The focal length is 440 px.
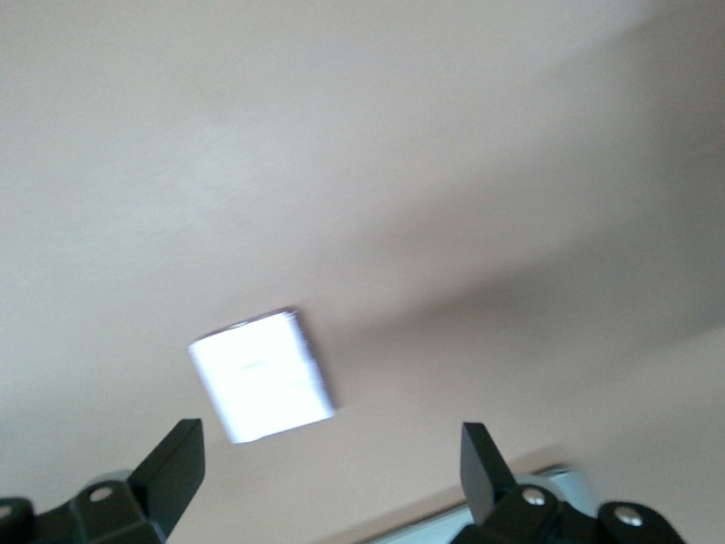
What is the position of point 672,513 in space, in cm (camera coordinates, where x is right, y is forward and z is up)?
(23.8, 33.8, -18.7)

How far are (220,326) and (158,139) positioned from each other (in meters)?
0.134

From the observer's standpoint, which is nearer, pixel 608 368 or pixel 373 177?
pixel 373 177

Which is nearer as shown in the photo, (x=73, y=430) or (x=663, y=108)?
(x=663, y=108)

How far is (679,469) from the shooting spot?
1.083 ft

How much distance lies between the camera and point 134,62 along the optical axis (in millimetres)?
280

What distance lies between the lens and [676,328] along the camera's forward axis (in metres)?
0.309

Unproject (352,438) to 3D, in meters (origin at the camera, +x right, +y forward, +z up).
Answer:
(-0.009, 0.329, -0.123)

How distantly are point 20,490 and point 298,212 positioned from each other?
0.310 m

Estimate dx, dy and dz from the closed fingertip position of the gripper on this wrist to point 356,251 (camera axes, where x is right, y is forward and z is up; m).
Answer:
(0.005, 0.138, 0.075)

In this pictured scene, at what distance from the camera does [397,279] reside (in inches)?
12.01

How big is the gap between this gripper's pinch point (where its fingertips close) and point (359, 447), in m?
0.181

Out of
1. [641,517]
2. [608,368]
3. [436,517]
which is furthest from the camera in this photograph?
[436,517]

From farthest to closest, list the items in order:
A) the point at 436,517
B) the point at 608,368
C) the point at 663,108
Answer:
the point at 436,517
the point at 608,368
the point at 663,108

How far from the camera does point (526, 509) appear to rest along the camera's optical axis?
0.101 metres

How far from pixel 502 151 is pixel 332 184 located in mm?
114

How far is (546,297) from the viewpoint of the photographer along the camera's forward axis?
0.306 meters

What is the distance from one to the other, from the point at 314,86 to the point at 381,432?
0.812 feet

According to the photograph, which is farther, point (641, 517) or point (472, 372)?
point (472, 372)

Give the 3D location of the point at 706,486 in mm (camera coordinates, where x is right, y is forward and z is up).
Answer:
(260, 332, -163)

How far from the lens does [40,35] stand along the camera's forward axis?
27.8cm

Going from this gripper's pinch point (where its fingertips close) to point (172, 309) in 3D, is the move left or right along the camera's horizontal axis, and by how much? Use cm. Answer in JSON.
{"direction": "left", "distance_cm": 12.6}

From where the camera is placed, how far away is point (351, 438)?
1.078ft

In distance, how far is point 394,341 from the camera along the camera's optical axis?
31.4 centimetres

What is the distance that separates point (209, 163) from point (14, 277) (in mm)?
164

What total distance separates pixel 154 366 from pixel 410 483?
8.32 inches

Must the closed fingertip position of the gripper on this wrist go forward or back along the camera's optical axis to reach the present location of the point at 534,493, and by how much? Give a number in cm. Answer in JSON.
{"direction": "back", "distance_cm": 5.9}
